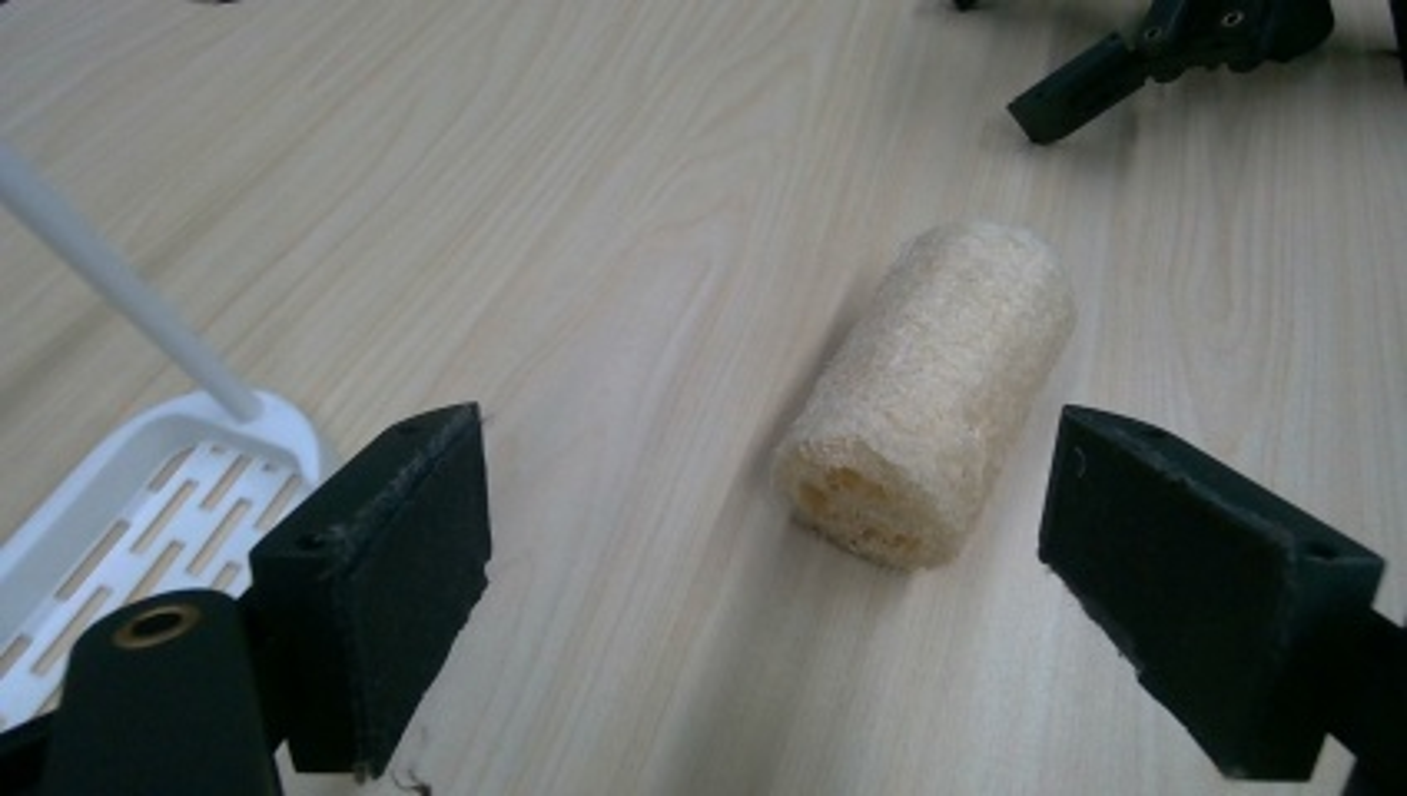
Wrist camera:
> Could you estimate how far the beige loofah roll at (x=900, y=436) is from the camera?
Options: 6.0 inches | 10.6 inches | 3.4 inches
6.0 inches
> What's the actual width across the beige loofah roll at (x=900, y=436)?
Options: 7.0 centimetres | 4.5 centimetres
4.5 centimetres
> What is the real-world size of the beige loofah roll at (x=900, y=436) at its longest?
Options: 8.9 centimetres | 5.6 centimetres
8.9 centimetres
